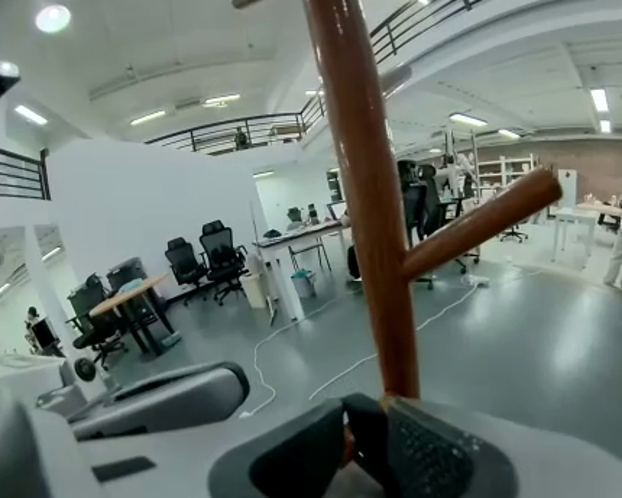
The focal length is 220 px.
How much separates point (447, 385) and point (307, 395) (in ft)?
2.705

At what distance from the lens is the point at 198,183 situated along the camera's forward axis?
4.117m

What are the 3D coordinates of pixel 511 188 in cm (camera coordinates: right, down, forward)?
(9.0, -3.3, 7.6)

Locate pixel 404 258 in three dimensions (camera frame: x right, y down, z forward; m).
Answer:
(0.055, 0.004, 0.121)

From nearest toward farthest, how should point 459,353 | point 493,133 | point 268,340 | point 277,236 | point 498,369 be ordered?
point 498,369, point 459,353, point 268,340, point 277,236, point 493,133

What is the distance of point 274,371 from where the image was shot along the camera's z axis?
1425 millimetres

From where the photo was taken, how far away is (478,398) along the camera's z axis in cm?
72.9

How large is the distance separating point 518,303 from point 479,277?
58.3cm

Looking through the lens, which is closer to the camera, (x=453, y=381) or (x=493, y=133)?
(x=453, y=381)

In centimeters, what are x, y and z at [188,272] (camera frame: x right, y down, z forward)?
(-214.8, 35.3, 371.5)

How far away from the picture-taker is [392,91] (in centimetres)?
284.4

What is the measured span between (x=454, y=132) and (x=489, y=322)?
8.657 ft

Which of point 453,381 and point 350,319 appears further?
point 350,319

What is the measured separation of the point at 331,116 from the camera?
4.66 inches

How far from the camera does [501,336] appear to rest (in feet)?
3.492

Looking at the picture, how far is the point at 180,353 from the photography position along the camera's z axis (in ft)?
6.556

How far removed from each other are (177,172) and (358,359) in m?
4.442

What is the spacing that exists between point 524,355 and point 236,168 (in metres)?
5.118

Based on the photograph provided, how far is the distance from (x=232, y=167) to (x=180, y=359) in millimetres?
3707

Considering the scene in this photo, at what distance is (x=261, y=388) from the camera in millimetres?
1277

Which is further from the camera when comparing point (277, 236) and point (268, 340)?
point (277, 236)

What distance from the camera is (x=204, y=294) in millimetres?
3746

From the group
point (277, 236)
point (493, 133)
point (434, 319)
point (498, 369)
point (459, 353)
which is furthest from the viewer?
point (493, 133)
